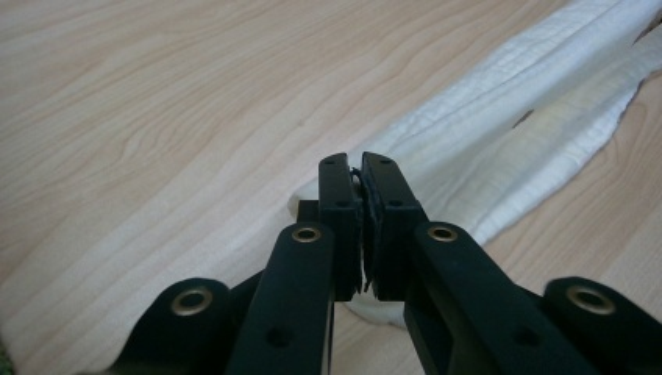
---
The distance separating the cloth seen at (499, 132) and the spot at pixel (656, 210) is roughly 81 mm.
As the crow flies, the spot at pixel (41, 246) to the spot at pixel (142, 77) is 109 mm.
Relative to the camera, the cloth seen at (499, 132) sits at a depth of 182 mm.
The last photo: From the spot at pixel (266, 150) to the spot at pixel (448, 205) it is 97 mm.
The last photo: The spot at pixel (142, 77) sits 205 mm from the camera.
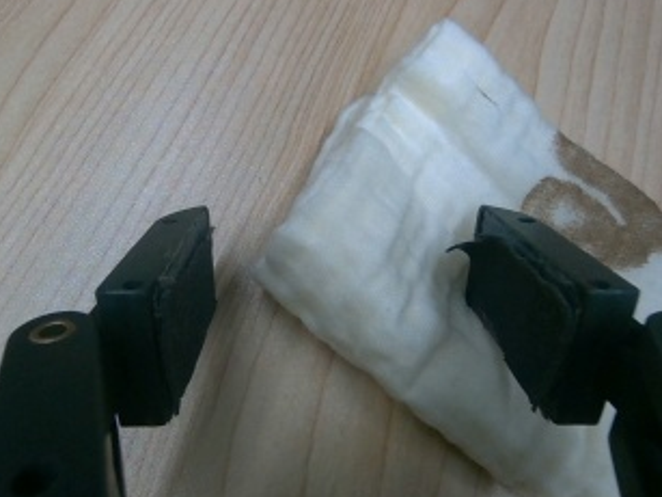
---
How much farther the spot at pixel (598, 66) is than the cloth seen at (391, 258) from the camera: 40 mm.
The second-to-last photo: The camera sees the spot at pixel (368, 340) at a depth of 134 mm.
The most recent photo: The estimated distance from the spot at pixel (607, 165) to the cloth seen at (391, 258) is 71 mm.
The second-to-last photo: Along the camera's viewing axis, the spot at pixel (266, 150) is 179 mm out.
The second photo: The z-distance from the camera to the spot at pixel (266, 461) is 96 mm.
